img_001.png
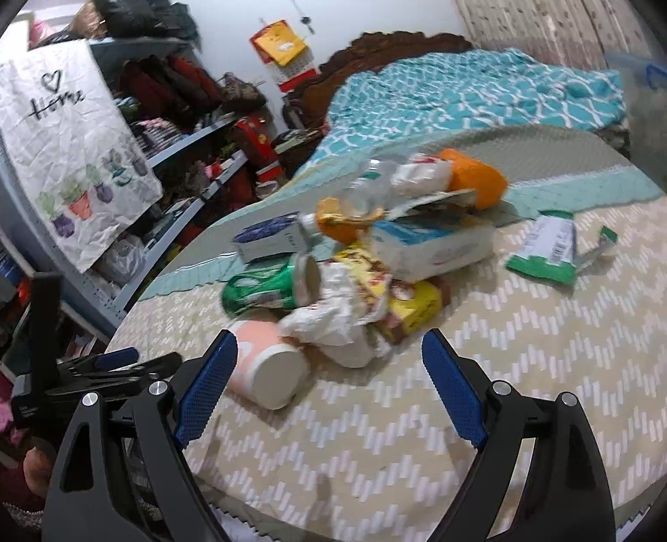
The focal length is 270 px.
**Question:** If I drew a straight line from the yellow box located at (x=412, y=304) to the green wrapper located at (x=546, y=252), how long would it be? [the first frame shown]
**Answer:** The distance is about 5.1 inches.

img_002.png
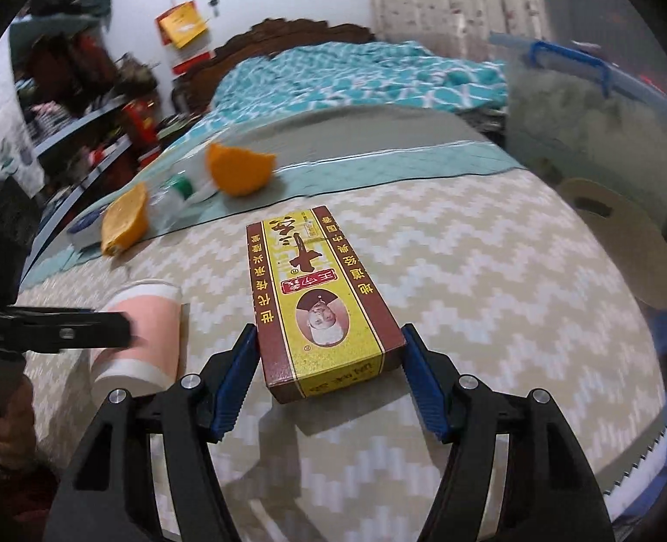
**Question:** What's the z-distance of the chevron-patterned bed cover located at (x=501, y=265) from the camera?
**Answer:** It's 6.2 inches away.

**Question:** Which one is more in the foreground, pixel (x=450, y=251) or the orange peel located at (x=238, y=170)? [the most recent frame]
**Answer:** Pixel (x=450, y=251) sits closer.

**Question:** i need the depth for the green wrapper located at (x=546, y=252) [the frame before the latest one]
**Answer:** Its depth is about 6.9 inches.

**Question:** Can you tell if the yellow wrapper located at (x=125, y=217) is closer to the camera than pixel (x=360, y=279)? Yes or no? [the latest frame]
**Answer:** no

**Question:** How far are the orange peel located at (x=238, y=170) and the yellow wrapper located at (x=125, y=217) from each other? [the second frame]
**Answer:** Roughly 6.3 inches.

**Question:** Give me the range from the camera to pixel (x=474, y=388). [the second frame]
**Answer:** 2.6 inches.

